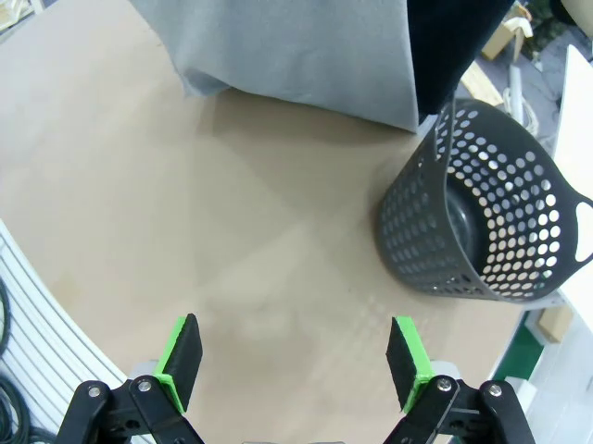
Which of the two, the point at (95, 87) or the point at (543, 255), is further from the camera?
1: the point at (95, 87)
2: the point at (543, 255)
1
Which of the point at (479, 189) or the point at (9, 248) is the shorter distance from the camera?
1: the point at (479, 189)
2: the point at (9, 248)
2
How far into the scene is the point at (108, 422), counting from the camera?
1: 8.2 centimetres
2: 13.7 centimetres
1
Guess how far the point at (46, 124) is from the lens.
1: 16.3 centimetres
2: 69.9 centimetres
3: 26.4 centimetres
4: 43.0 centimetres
4
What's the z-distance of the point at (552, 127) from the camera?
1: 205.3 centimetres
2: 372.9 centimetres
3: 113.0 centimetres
1
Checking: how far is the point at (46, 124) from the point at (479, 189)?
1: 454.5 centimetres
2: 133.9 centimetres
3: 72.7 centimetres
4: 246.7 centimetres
3
